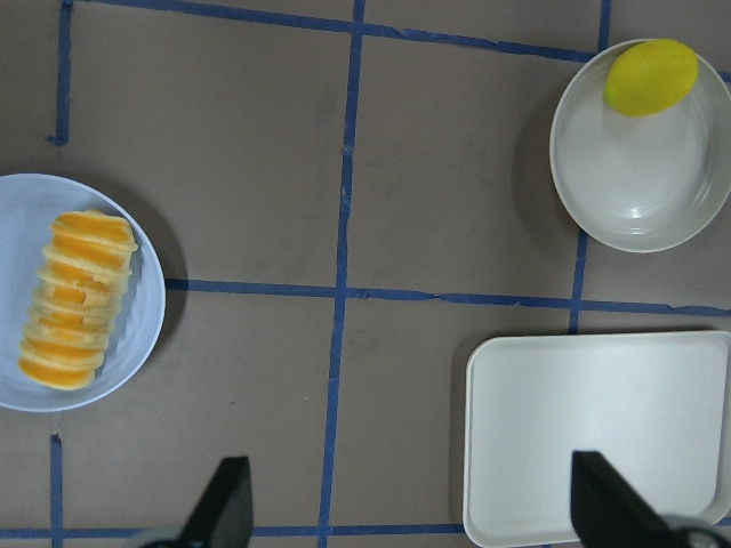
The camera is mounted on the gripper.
Question: How should the jaws travel relative to themselves to get to the bread at 78,299? Tell me briefly.
Answer: Estimate: 24.4 centimeters left, 0.8 centimeters up and 26.5 centimeters forward.

